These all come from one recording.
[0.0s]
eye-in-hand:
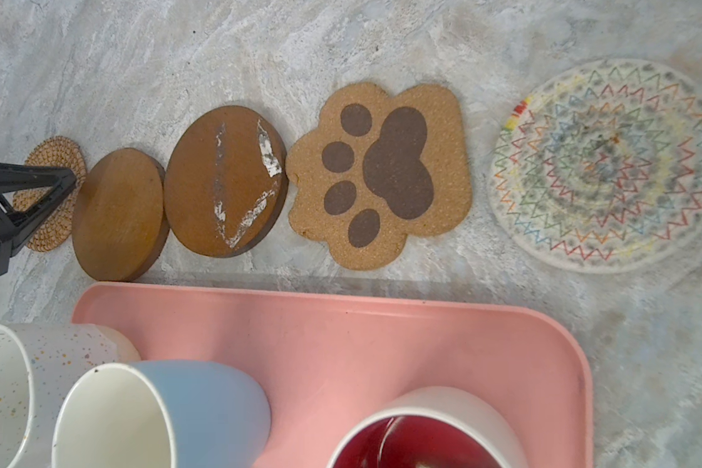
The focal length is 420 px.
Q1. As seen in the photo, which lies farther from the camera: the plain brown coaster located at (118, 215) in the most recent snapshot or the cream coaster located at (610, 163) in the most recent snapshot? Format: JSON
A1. {"result": "plain brown coaster"}

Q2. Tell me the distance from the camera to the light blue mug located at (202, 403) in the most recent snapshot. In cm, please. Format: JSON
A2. {"result_cm": 21.7}

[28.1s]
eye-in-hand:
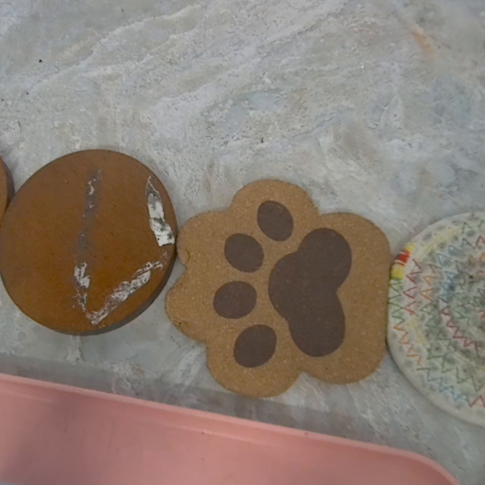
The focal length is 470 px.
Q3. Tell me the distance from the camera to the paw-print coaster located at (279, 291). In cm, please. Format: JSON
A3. {"result_cm": 26.8}

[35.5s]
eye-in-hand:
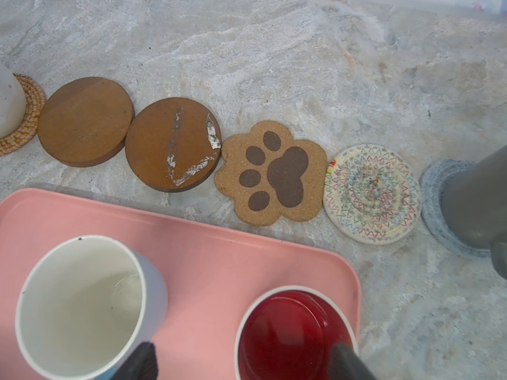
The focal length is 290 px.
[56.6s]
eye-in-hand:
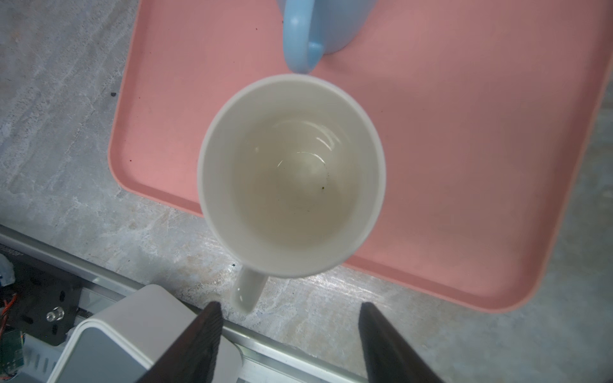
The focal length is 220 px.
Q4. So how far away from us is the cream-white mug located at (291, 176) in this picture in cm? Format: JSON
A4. {"result_cm": 19.3}

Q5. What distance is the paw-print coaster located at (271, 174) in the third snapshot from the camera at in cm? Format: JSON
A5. {"result_cm": 33.3}

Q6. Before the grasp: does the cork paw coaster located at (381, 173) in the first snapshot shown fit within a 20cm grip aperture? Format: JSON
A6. {"result": true}

